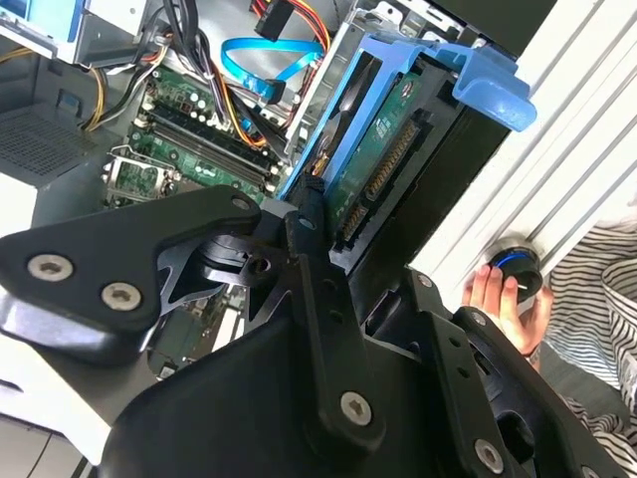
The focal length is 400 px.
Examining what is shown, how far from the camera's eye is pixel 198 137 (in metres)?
0.41

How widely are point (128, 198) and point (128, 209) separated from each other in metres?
0.41

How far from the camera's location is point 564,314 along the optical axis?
0.76m

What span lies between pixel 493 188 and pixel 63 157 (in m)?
0.45

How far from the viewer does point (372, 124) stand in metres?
0.14

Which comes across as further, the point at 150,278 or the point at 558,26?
the point at 558,26

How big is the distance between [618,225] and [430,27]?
0.64 meters

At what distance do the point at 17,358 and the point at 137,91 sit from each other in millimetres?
408

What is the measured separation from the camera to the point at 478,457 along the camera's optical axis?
65mm

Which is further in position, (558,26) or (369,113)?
(558,26)

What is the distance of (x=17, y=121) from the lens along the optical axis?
0.36 metres

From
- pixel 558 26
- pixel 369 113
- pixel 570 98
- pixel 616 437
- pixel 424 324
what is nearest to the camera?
pixel 424 324

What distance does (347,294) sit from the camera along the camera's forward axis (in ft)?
0.30

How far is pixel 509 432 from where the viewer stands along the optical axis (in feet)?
0.31

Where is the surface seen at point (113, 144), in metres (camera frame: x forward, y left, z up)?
(0.419, 0.217, 0.099)

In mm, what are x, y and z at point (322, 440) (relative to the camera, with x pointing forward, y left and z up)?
(60, -1, -31)

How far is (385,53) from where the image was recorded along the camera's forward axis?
5.89 inches

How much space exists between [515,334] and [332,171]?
1.414 feet

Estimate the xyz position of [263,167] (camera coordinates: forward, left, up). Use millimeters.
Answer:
(426, 57, 75)

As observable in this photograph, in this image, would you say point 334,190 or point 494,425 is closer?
point 494,425

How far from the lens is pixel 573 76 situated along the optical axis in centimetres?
40.7

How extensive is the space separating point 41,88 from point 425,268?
19.28 inches

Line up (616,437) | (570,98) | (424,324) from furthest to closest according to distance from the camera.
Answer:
(616,437), (570,98), (424,324)
